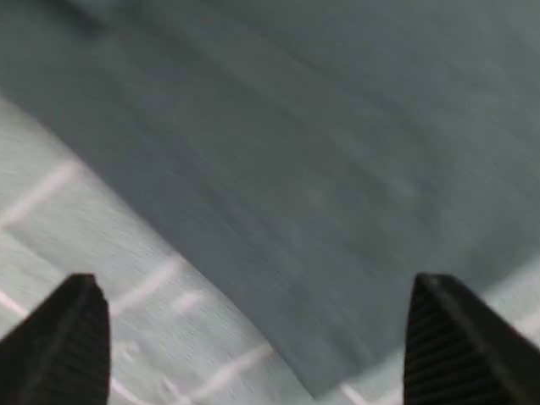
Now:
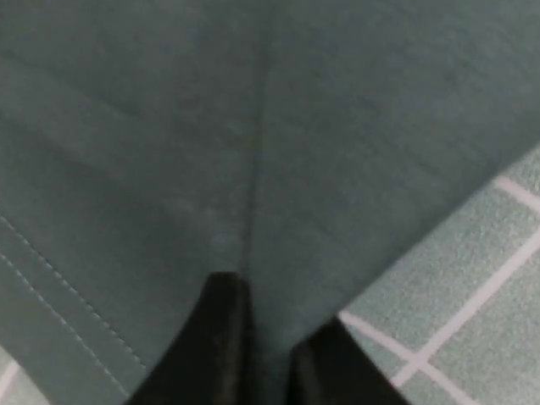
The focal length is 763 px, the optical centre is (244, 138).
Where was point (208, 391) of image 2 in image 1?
on the gripper
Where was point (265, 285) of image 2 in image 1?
on the gripper
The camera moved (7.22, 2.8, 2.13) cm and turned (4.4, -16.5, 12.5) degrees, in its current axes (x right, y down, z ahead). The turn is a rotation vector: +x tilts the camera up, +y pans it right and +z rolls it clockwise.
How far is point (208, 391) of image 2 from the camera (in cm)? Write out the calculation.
In image 1: it moves with the camera, so can't triangulate
Depth ≈ 8.1 cm
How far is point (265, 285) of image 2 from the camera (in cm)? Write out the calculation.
In image 1: it moves with the camera, so can't triangulate
Depth ≈ 10.9 cm
